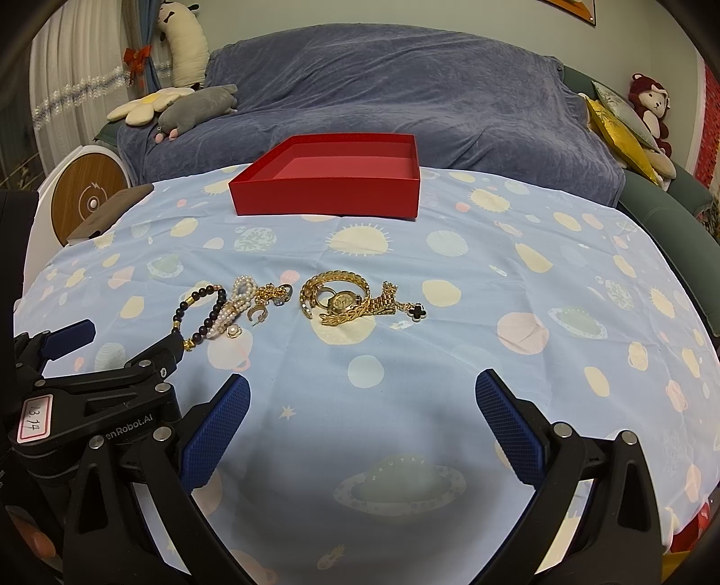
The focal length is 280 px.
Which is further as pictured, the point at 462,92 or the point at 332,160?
the point at 462,92

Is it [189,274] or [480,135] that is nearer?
[189,274]

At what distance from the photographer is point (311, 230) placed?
1.006 feet

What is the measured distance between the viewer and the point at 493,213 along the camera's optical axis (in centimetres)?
33.3

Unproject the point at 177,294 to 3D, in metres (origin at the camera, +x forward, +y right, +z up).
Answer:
(0.236, -0.184, -0.003)

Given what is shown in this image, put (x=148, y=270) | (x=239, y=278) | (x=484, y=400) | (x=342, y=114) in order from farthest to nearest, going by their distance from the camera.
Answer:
(x=342, y=114)
(x=148, y=270)
(x=239, y=278)
(x=484, y=400)

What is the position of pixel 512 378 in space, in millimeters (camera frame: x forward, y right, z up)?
(172, 110, -62)

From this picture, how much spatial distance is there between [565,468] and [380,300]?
0.622 feet

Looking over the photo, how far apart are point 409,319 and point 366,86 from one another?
1202mm

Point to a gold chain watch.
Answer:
[344, 300]

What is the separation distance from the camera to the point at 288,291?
238 mm

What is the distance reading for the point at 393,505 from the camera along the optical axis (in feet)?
0.391

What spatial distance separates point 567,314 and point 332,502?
25.1 centimetres

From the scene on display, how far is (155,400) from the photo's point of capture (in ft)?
0.253

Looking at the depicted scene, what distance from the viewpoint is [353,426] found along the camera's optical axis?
0.155 m

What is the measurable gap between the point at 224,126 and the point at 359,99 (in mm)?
578

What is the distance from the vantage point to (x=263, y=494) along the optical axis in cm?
12.1

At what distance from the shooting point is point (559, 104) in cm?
87.6
